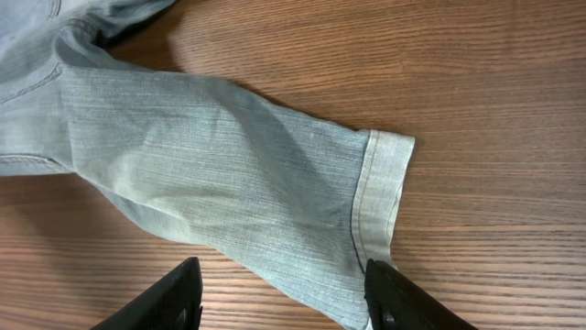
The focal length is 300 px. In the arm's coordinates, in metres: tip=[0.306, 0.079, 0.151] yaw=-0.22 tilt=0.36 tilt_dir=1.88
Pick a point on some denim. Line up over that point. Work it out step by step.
Denim: at (236, 175)
Spot straight below the gripper: (326, 182)
Offset right in the picture ≈ -0.069 m
Offset up in the picture ≈ 0.009 m
Picture right, in the arm's axes = (cos(yaw), sin(yaw)) = (cos(-0.22), sin(-0.22)) = (0.976, -0.218)
Picture up, in the arm's axes = (-sin(yaw), cos(yaw)) = (0.218, 0.976)
Move = offset right · picture right + offset up · picture up = -0.069 · (0.976, -0.218) + 0.009 · (0.218, 0.976) = (-0.065, 0.024) m
New position = tip + move = (0.306, 0.079) + (-0.065, 0.024) = (0.241, 0.103) m
Distance to move = √((-0.065)² + 0.024²) = 0.069 m
Lined up already (within 0.02 m)? 0.069 ≥ 0.02, so no
